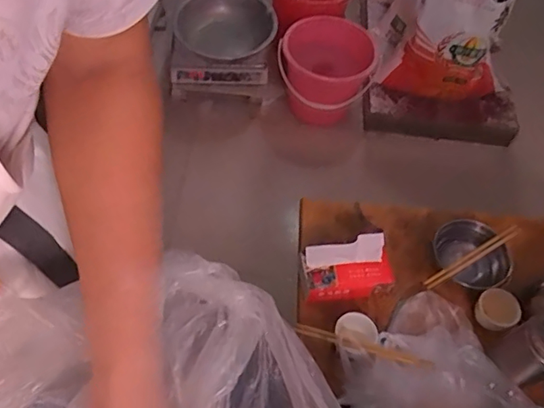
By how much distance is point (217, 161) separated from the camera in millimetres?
1843

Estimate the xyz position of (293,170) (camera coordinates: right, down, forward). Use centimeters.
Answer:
(7.5, -11.6, 184.4)

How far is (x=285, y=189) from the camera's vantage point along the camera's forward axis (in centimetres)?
182.6

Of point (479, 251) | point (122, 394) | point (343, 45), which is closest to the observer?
point (122, 394)

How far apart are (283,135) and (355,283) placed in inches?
40.28

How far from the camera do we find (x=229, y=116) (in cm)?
185.0

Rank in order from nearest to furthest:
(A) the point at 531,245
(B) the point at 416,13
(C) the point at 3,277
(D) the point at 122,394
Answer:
(D) the point at 122,394 → (C) the point at 3,277 → (A) the point at 531,245 → (B) the point at 416,13

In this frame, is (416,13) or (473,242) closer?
(473,242)

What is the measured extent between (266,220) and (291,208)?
9.5cm

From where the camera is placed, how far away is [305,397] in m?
0.397

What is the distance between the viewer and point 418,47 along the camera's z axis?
5.545 ft

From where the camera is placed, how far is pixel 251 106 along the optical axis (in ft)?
6.127

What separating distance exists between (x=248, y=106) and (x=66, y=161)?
150.1cm

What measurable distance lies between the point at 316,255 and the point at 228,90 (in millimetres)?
1053

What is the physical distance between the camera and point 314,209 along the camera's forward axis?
3.486 ft

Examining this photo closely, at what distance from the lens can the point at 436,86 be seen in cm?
170.9

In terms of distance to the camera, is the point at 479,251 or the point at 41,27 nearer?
the point at 41,27

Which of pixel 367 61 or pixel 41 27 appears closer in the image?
pixel 41 27

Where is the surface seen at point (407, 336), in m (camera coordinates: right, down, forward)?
(0.233, 0.228, 0.919)

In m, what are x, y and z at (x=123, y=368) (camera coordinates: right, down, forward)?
(-0.099, 0.110, 0.352)

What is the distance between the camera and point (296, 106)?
195.1 cm

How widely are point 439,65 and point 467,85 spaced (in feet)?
0.724

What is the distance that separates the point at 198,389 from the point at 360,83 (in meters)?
1.661
